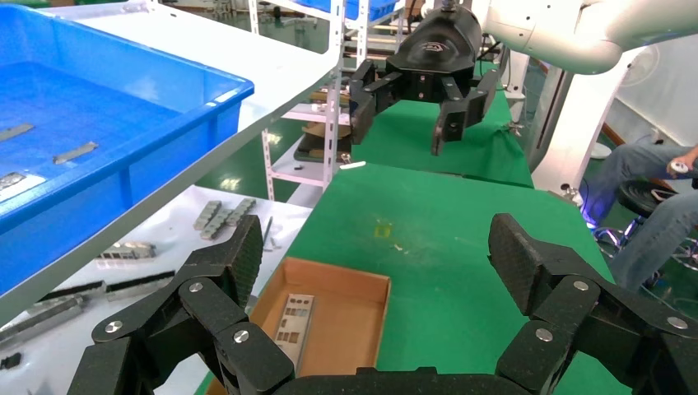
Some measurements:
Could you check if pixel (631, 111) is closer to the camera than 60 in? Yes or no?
No
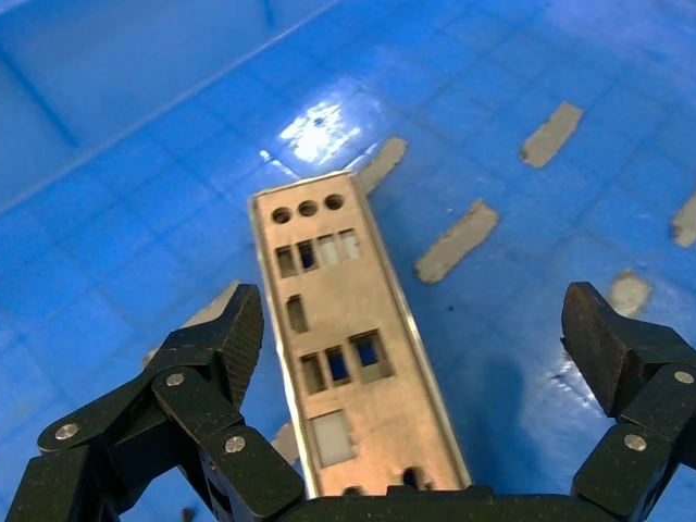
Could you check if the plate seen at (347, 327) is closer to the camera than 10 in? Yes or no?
Yes
